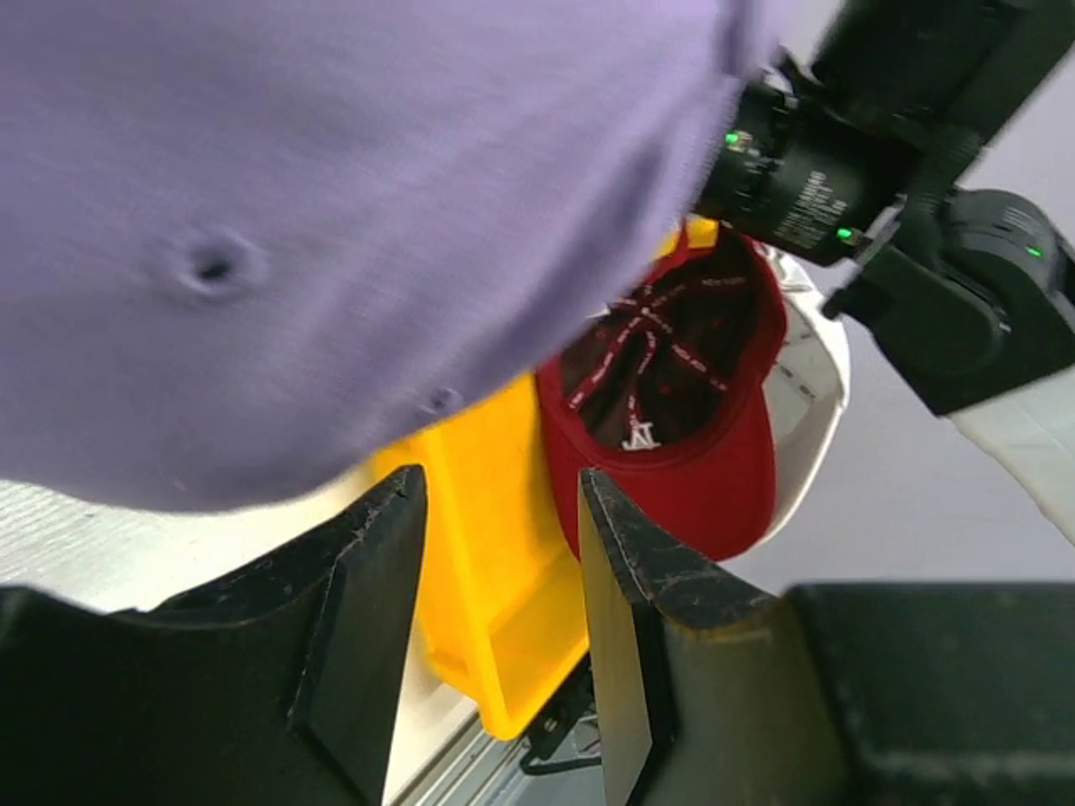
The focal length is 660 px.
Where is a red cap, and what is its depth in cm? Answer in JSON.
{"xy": [650, 402], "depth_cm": 55.6}
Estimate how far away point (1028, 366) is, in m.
0.239
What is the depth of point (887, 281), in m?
0.238
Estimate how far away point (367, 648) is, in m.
0.092
